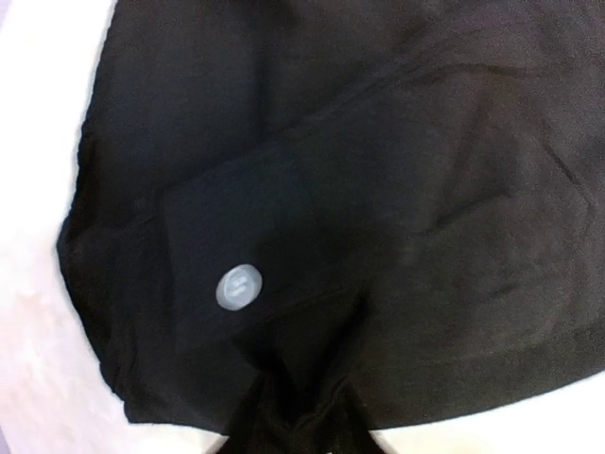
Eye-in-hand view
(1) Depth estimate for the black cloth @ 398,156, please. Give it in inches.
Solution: approx. 4.2 inches
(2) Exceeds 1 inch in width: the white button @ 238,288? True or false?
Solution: false
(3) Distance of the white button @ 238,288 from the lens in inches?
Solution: approx. 4.5 inches
